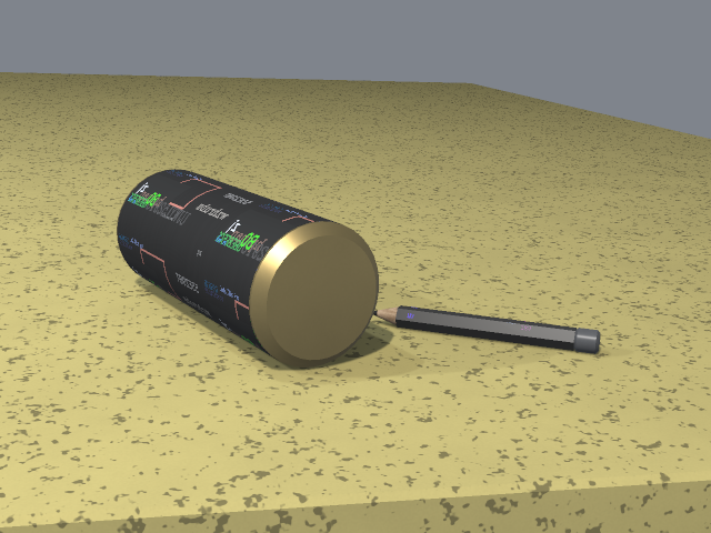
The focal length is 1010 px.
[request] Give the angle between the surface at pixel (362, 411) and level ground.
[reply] 0 deg.
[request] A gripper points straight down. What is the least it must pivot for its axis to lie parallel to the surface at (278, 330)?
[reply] 1 deg.
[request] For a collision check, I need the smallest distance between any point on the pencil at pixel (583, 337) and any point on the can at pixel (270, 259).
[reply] 0.025 m.
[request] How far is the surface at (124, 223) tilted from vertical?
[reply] 12 deg.
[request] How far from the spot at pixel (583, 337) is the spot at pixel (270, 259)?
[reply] 0.127 m.
